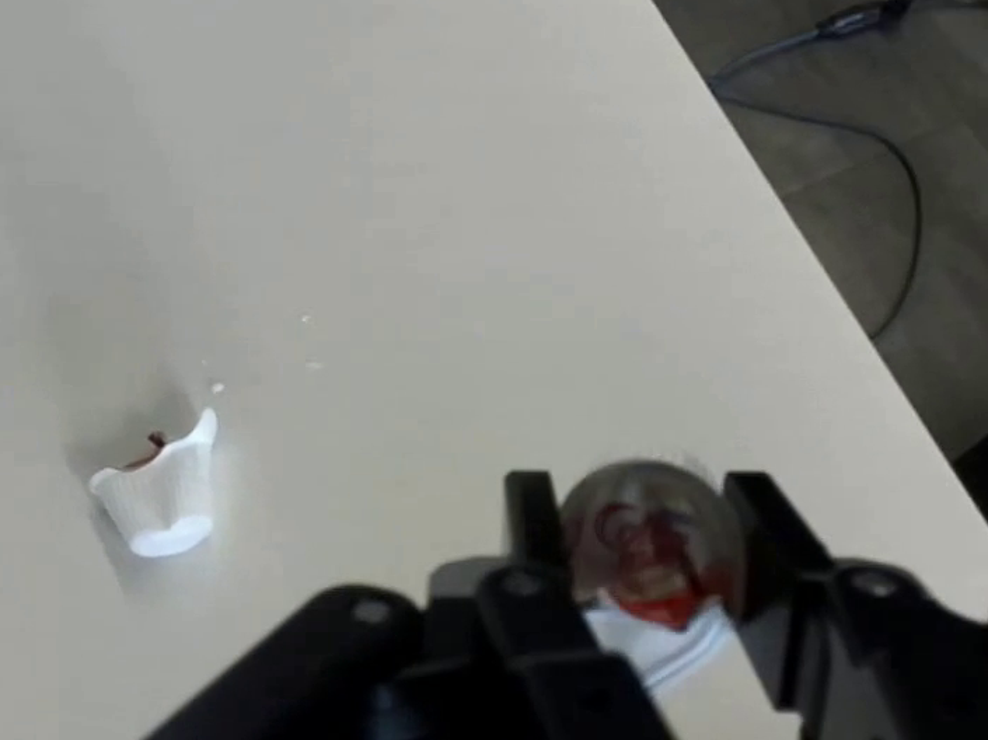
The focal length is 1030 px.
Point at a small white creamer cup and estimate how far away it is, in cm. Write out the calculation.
Location: (156, 495)
Endpoints: (155, 458), (203, 539)
Size in the image = √((203 − 155)² + (539 − 458)²) = 94 px
Real size ≈ 3.0 cm
Depth = focal length × real size / size in the image = 1030 × 3.0 / 94 = 32.9 cm
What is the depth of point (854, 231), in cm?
131.9
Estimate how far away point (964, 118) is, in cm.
135.8
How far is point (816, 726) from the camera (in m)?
0.12
